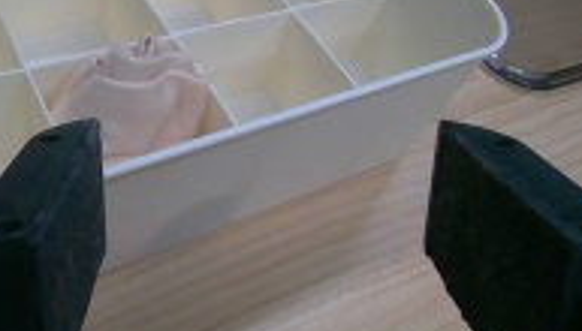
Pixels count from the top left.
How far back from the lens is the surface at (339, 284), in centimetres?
Approximately 26.1 centimetres

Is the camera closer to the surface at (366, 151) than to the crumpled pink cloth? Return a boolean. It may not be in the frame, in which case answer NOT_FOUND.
False

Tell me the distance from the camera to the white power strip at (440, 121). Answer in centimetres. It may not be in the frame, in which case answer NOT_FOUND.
NOT_FOUND

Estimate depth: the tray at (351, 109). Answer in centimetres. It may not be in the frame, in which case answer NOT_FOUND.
Approximately 22.0 centimetres

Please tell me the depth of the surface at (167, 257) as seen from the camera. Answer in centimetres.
Approximately 24.3 centimetres

